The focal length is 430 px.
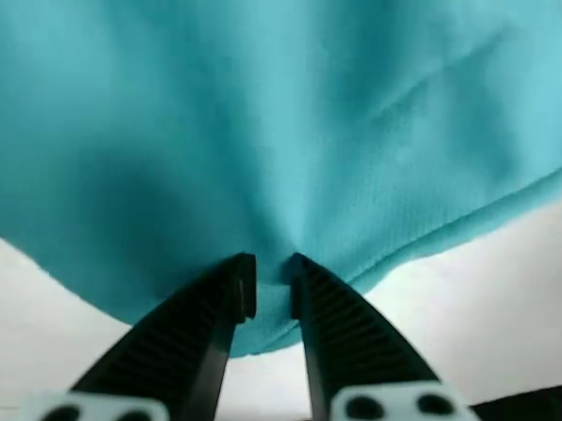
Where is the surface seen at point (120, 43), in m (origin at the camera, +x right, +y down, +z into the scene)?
(-0.037, -0.039, 0.098)

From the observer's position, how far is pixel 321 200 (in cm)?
13.3

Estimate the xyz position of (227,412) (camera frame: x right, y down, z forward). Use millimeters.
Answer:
(-32, 118, 254)

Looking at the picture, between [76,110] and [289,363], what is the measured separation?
158 mm

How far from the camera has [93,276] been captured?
0.466ft

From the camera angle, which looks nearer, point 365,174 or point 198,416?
point 198,416

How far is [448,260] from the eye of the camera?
0.16m

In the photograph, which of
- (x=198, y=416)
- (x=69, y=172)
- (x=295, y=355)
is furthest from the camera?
(x=295, y=355)

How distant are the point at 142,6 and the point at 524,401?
0.923 ft

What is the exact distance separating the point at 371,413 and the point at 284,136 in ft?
0.24

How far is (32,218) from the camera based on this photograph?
0.13m

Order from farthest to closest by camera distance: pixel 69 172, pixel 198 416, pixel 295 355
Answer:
pixel 295 355 → pixel 69 172 → pixel 198 416

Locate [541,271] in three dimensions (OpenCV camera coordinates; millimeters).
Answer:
(99, 23, 168)

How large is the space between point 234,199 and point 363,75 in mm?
51

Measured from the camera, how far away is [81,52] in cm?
9.8

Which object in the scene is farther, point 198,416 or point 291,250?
point 291,250

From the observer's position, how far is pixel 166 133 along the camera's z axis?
11.5 cm

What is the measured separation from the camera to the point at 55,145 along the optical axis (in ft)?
0.37

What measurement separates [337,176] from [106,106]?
0.220 feet

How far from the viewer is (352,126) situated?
0.12 meters

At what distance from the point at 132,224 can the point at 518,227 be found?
12.7 cm

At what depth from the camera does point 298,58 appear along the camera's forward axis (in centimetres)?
10.6

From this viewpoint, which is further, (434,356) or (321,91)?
(434,356)
